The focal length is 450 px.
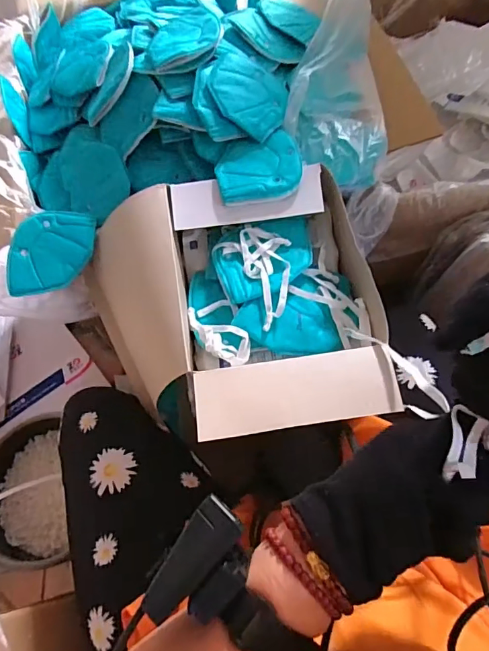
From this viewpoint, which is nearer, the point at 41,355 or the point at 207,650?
the point at 207,650

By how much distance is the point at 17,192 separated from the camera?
0.62 meters

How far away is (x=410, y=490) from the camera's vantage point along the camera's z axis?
0.27m

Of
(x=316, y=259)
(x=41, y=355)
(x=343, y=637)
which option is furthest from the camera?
(x=41, y=355)

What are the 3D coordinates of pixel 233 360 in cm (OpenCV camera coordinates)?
(-1.1, 3.5, 44.5)

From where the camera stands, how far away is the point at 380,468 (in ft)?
0.89

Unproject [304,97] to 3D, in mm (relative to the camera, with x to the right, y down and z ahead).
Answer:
(80, -302, 593)

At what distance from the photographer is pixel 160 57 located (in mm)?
594

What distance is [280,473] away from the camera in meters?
0.52

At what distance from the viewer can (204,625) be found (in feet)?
0.83

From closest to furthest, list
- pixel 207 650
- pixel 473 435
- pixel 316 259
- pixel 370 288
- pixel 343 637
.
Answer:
pixel 207 650
pixel 473 435
pixel 343 637
pixel 370 288
pixel 316 259

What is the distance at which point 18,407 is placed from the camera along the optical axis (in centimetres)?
98.3

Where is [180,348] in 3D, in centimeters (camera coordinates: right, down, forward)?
(-6.2, 2.3, 43.6)

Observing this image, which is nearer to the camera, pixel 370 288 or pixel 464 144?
pixel 370 288

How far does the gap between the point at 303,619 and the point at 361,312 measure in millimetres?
307

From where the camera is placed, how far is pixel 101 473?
1.581 ft

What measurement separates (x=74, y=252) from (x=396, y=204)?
0.43 meters

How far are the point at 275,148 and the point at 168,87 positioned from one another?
0.17 meters

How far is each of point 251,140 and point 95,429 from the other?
399mm

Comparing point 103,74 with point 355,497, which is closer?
point 355,497

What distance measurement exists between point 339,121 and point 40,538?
31.38 inches

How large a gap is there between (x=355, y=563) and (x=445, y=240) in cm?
48.4

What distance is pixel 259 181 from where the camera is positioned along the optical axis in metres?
0.53
